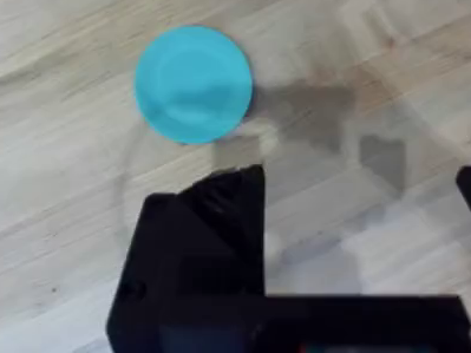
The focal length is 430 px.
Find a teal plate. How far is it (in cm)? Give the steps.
Position in the image: (193, 82)
Edges: (133, 85), (253, 85)
Size in the image = 253 - 133 = 120 px
Actual size ≈ 11.6 cm
Depth = focal length · actual size / size in the image = 430 · 11.6 / 120 = 41.6 cm
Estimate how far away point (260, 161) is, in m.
0.43
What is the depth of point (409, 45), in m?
0.43
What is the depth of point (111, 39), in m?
0.42
